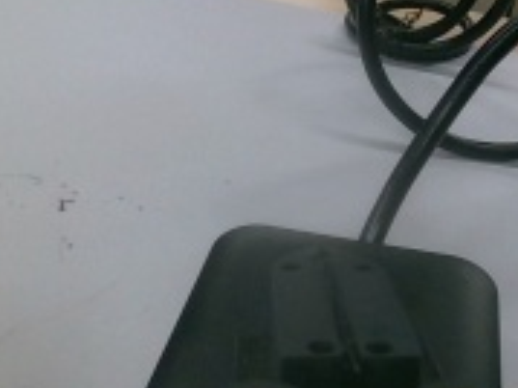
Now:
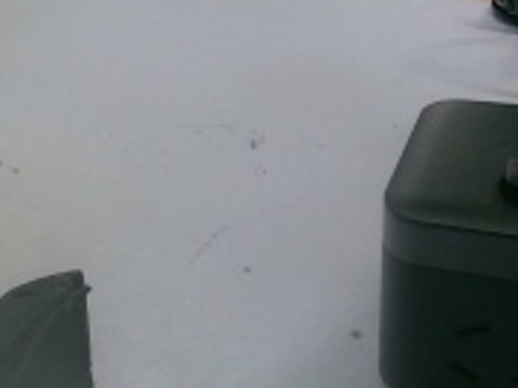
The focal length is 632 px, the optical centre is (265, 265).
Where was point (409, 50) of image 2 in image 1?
[254, 77]
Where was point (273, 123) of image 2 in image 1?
[89, 174]
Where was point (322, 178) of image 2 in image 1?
[137, 256]
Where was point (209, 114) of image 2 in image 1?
[15, 159]
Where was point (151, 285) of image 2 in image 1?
out of view
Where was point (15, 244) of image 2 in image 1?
out of view
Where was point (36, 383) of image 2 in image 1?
on the gripper
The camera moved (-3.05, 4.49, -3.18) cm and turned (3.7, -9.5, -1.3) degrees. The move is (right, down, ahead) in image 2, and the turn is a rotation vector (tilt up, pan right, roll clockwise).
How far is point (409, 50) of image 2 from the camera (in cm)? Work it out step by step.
Same point in image 1: (254, 77)
Lens distortion: small
Corrected for the turn = (254, 77) rotated by (-3.7, 9.5, 1.3) degrees = (363, 120)
Parallax in y = 120 - 50 = 70 px
Pixels from centre = 120 - 265 = -145 px
Depth = (focal length · move down - pixels from centre · move ahead) / parallax = (632 · 4.49 - (-145) · (-3.18)) / 70 = (2837.68 - 461.1) / 70 = 2376.58 / 70 = 34.0 cm
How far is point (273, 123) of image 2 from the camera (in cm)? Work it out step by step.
Same point in image 1: (89, 174)
Lens distortion: small
Corrected for the turn = (89, 174) rotated by (-3.7, 9.5, 1.3) degrees = (200, 215)
Parallax in y = 215 - 123 = 92 px
Pixels from centre = 215 - 265 = -50 px
Depth = (focal length · move down - pixels from centre · move ahead) / parallax = (632 · 4.49 - (-50) · (-3.18)) / 92 = (2837.68 - 159) / 92 = 2678.68 / 92 = 29.1 cm
